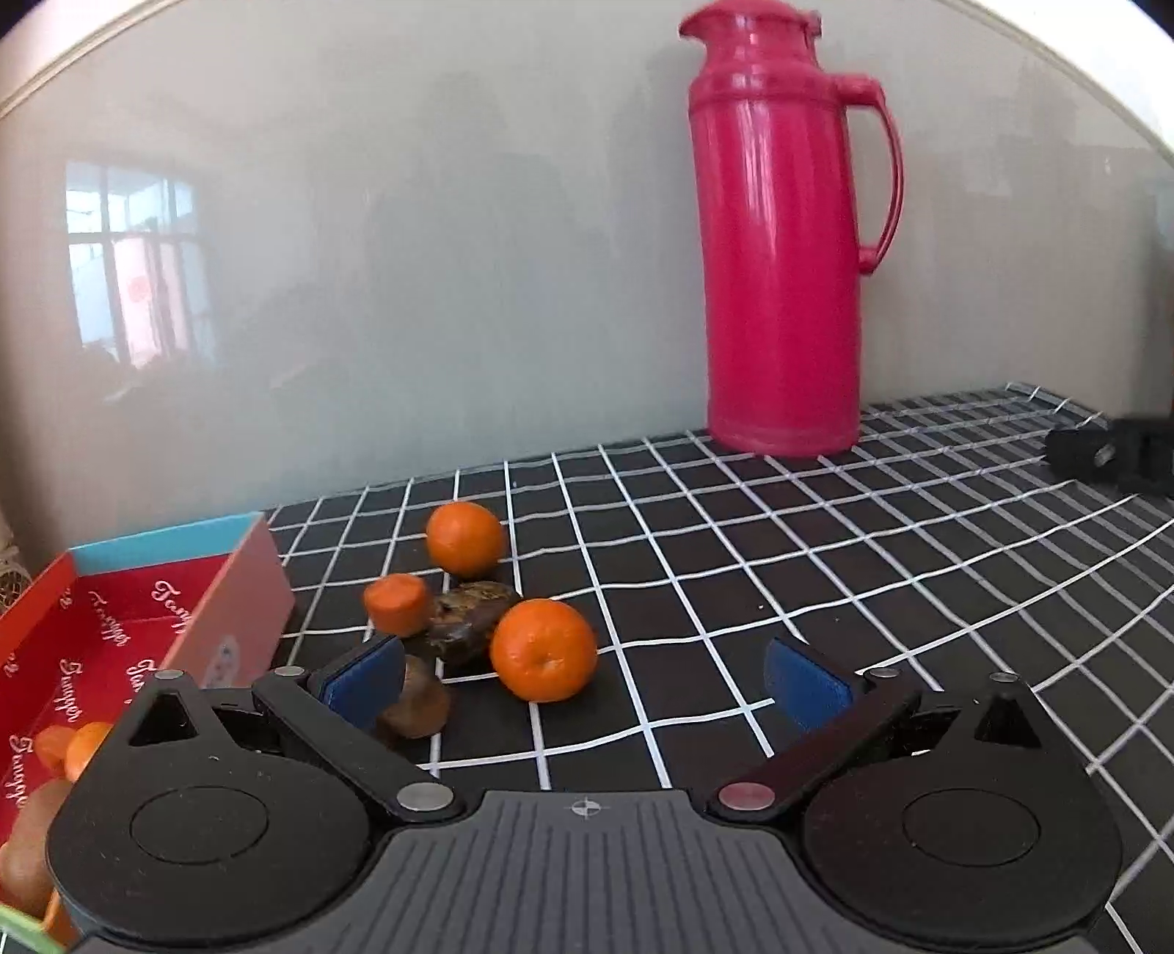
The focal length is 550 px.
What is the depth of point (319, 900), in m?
0.039
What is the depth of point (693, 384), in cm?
48.1
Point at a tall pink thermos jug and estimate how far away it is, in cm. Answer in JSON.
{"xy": [784, 256], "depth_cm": 34.3}
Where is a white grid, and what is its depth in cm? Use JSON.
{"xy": [996, 415], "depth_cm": 44.4}
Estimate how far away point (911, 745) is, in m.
0.078
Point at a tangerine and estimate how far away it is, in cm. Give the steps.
Position in the image: (544, 657)
Edge pixels: (489, 650), (596, 650)
Span in pixels = 596 - 489 = 107 px
Physical span ≈ 3.9 cm
Depth = focal length · physical span / span in pixels = 550 · 3.9 / 107 = 20.0 cm
